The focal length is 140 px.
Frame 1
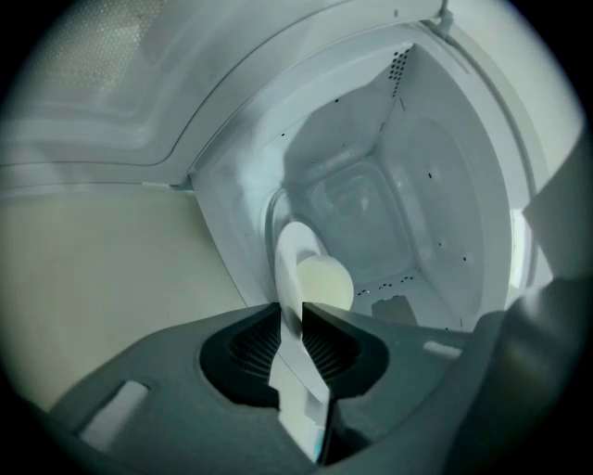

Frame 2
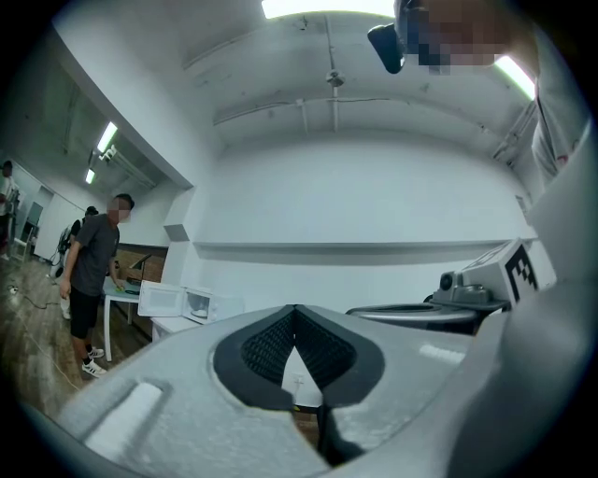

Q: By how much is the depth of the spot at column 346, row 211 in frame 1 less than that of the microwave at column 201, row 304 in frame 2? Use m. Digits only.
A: 0.814
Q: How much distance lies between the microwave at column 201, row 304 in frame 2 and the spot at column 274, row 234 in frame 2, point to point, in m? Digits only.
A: 0.991
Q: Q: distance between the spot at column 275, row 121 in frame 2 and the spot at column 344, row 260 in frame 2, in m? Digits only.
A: 2.016
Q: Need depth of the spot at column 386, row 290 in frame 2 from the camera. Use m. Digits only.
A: 1.000
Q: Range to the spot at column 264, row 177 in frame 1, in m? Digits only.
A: 0.157
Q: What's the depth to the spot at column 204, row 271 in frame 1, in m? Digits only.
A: 0.110
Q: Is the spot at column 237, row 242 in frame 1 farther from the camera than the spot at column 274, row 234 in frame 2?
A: No
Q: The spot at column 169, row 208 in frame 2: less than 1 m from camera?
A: No
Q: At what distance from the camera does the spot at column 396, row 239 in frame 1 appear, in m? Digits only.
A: 0.281
